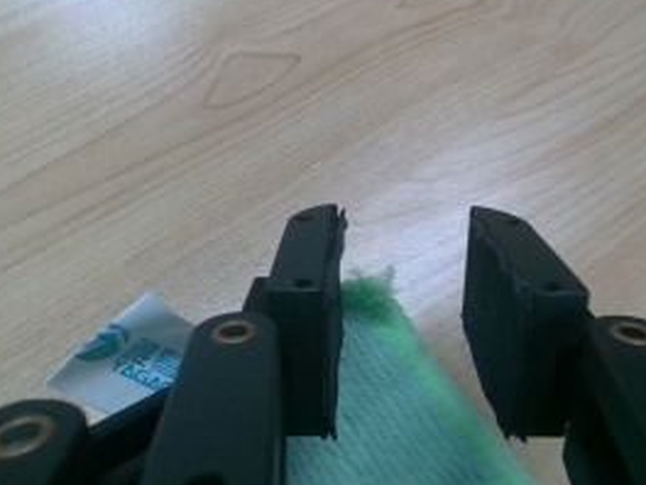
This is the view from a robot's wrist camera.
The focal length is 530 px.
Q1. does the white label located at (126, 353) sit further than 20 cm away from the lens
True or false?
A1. False

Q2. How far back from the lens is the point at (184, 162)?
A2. 13.9 cm

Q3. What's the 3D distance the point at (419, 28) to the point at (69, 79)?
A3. 10.0 cm

